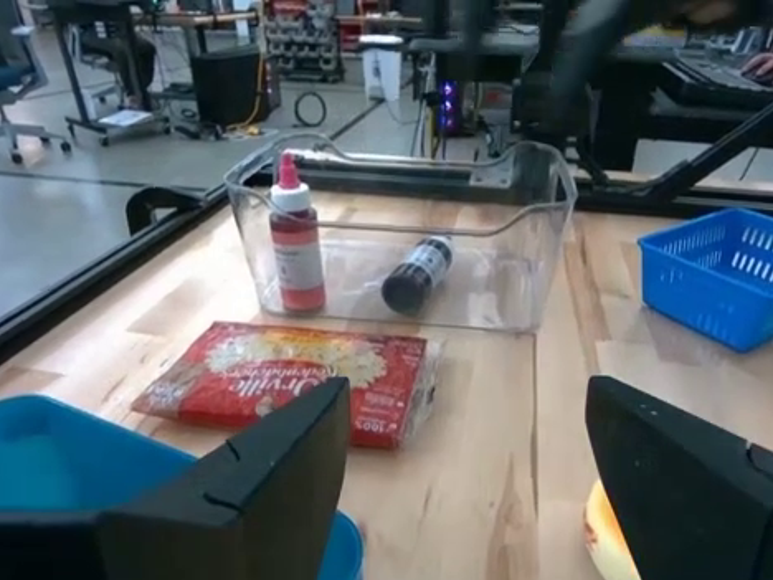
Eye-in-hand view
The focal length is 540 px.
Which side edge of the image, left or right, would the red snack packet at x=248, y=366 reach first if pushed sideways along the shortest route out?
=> left
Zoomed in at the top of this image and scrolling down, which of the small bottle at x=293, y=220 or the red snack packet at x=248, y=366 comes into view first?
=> the small bottle
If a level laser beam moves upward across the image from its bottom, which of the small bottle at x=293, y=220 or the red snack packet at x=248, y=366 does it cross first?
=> the red snack packet
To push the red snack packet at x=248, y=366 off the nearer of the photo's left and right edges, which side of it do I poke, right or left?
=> right
